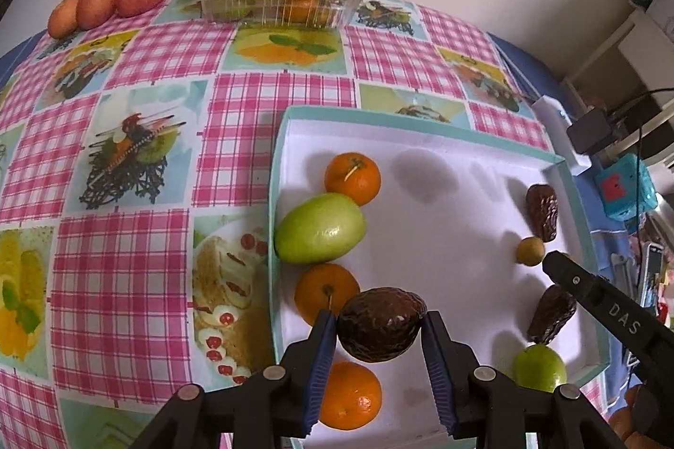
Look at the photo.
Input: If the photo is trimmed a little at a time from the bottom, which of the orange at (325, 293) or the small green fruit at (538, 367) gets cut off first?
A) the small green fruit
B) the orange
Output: A) the small green fruit
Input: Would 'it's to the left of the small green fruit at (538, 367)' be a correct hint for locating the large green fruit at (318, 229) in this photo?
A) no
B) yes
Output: B) yes
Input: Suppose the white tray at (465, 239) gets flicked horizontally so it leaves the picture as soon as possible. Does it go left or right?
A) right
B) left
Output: A) right
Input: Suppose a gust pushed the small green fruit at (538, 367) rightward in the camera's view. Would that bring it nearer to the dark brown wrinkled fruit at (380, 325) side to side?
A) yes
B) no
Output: B) no
